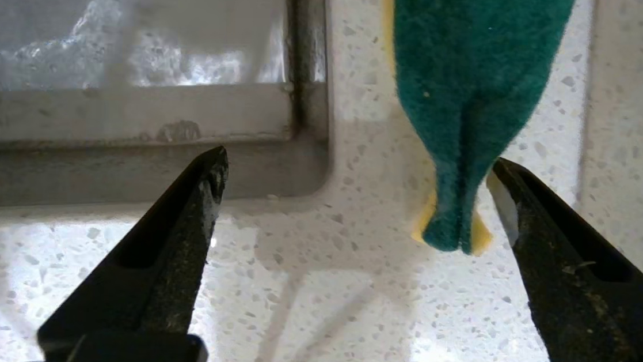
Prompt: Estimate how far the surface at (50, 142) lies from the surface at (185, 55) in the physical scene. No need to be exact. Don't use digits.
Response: six inches

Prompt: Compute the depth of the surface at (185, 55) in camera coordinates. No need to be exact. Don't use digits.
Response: thirteen inches

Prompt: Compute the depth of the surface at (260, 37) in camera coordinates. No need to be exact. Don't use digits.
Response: thirteen inches

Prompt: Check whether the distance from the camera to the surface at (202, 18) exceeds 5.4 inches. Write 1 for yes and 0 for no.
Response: 1

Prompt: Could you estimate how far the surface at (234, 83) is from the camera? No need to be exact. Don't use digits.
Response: thirteen inches

